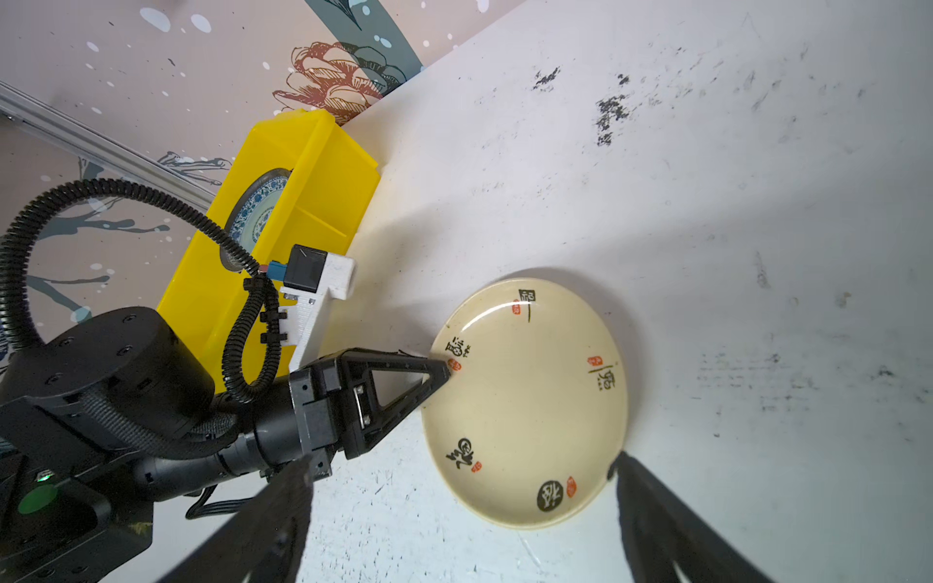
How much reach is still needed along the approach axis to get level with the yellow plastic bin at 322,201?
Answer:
31.8 cm
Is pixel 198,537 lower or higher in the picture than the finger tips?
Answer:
lower
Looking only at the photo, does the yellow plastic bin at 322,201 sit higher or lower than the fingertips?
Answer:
higher
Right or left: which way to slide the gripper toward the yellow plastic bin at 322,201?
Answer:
left
